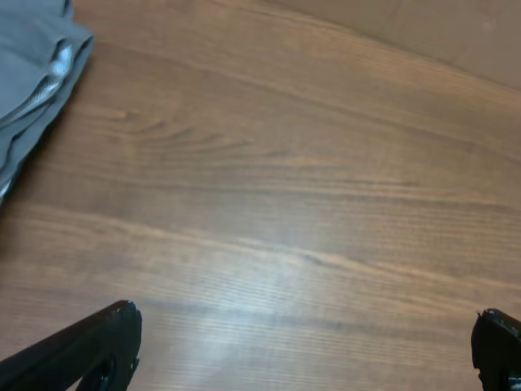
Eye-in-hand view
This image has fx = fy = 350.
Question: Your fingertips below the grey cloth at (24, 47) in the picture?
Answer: Yes.

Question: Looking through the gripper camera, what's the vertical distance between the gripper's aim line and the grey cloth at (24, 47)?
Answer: 5.6 cm up.

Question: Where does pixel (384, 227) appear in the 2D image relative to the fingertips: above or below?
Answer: Above.

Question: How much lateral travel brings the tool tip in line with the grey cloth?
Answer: 24.1 cm left.

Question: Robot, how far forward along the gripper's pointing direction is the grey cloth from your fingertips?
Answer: About 24.9 cm.

